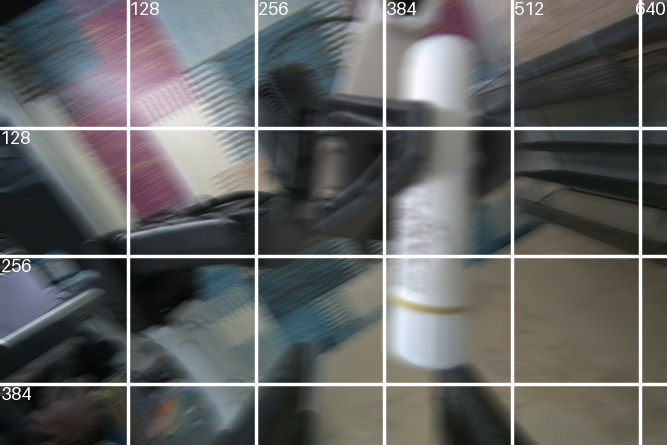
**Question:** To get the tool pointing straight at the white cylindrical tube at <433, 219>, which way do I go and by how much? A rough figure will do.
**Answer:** Right 2 centimeters, up 5 centimeters

